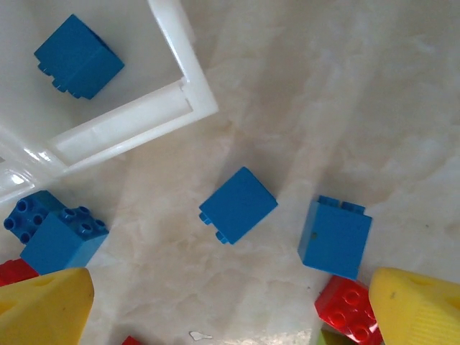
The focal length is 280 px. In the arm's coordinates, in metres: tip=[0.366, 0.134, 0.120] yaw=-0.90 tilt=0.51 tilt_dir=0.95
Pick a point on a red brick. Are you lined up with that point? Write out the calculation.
Red brick: pixel (348, 309)
Going straight down, the gripper lands at: (254, 230)
Gap right in the image ≈ 0.059 m
Gap up in the image ≈ -0.044 m
Image right, in the arm's axes = (cos(yaw), sin(yaw)) = (cos(-0.90), sin(-0.90)) = (0.622, -0.783)
Image up, in the arm's axes = (-sin(yaw), cos(yaw)) = (0.783, 0.622)
Move = gap right × image right + gap up × image up = 0.059 × (0.622, -0.783) + (-0.044) × (0.783, 0.622) = (0.002, -0.074) m
Goal = tip + move = (0.366, 0.134) + (0.002, -0.074) = (0.368, 0.060) m
Distance to move = √(0.002² + (-0.074)²) = 0.074 m
Lined up (within 0.02 m)? 0.074 ≥ 0.02, so no
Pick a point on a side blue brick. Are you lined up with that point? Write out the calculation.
Side blue brick: pixel (334, 236)
Going straight down, the gripper lands at: (254, 230)
Gap right in the image ≈ 0.049 m
Gap up in the image ≈ 0.002 m
Image right, in the arm's axes = (cos(yaw), sin(yaw)) = (cos(-0.90), sin(-0.90)) = (0.622, -0.783)
Image up, in the arm's axes = (-sin(yaw), cos(yaw)) = (0.783, 0.622)
Move = gap right × image right + gap up × image up = 0.049 × (0.622, -0.783) + 0.002 × (0.783, 0.622) = (0.032, -0.037) m
Goal = tip + move = (0.366, 0.134) + (0.032, -0.037) = (0.398, 0.097) m
Distance to move = √(0.032² + (-0.037)²) = 0.049 m
Lined up (within 0.02 m)? 0.049 ≥ 0.02, so no
